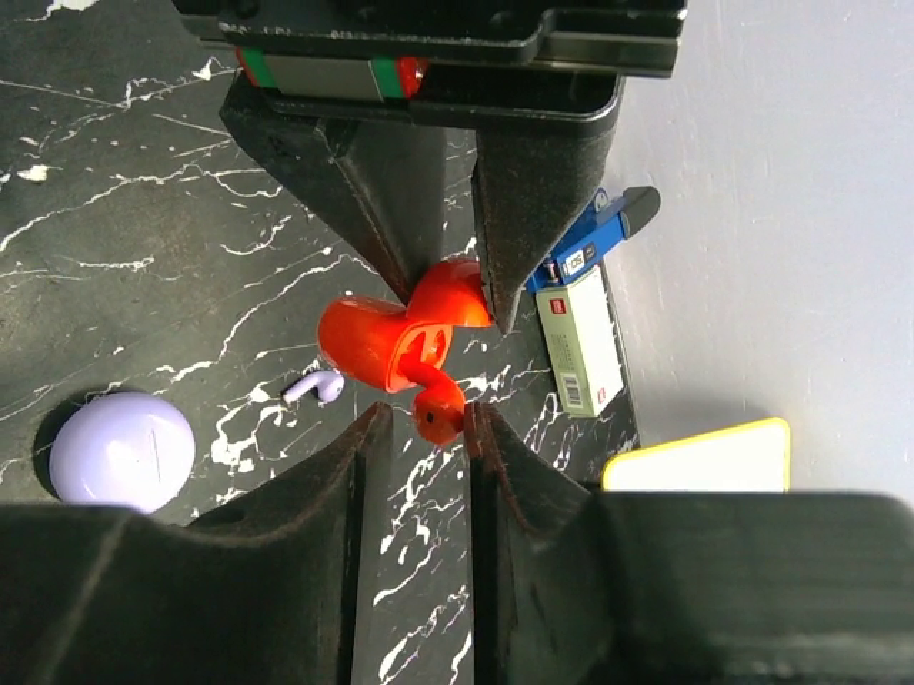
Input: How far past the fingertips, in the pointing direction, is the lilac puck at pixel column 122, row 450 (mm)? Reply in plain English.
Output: The forward offset of the lilac puck at pixel column 122, row 450 from the gripper's fingertips along the gripper's axis is 22 mm.
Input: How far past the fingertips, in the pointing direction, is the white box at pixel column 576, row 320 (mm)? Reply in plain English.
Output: The forward offset of the white box at pixel column 576, row 320 from the gripper's fingertips along the gripper's axis is 209 mm.
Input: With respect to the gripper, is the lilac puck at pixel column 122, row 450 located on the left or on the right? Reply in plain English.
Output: In this image, the lilac puck at pixel column 122, row 450 sits on the gripper's left.
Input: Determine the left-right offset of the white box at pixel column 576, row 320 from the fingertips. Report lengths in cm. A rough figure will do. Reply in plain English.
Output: Centering the tool tip on the white box at pixel column 576, row 320 calls for a sideways translation of 10 cm to the right.
